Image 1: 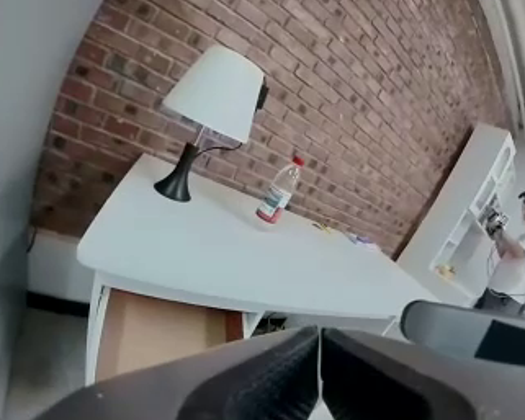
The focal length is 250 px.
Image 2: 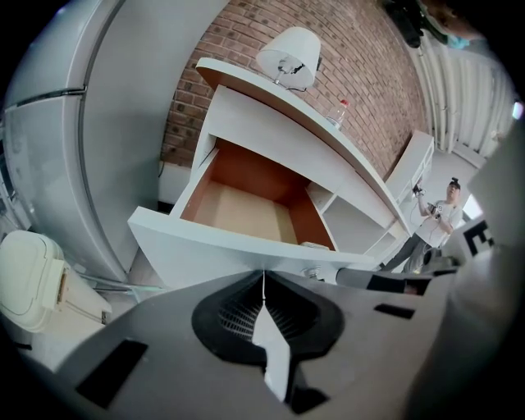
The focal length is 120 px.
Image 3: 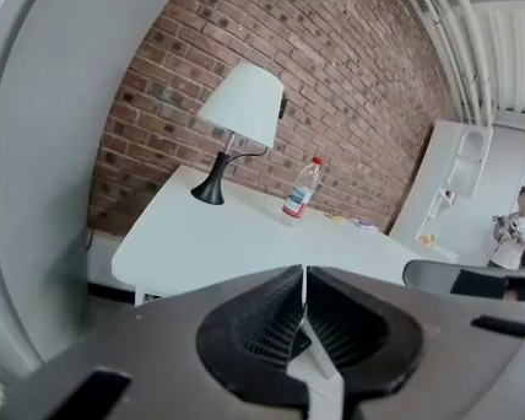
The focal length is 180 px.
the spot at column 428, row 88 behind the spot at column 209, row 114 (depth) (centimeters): 64.0
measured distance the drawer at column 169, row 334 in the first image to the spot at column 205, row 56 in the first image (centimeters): 61.2
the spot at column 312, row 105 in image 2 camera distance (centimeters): 61.2
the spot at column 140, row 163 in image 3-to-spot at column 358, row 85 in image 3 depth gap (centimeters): 14.2
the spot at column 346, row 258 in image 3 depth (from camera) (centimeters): 51.0
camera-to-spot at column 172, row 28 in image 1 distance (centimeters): 68.0
